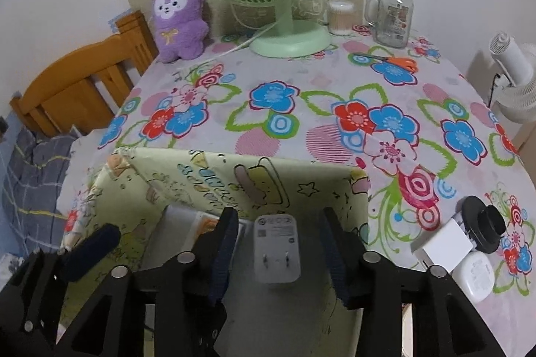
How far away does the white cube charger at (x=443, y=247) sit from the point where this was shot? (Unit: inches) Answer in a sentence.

The distance between the lens and the white cube charger at (x=443, y=247) is 5.8 inches.

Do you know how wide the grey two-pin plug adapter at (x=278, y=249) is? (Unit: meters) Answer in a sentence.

A gripper closing on the grey two-pin plug adapter at (x=278, y=249) needs an opening of about 0.029 meters.

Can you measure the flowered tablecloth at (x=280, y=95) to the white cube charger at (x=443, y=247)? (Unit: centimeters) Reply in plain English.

Straight-line distance, the flowered tablecloth at (x=280, y=95) to the white cube charger at (x=443, y=247): 28.6 centimeters.

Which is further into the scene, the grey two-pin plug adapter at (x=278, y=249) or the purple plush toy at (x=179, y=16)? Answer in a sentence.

Of the two, the grey two-pin plug adapter at (x=278, y=249) and the purple plush toy at (x=179, y=16), the farther is the purple plush toy.

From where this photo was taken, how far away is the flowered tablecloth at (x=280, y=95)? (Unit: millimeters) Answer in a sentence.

The flowered tablecloth at (x=280, y=95) lies at roughly 331 millimeters from the camera.

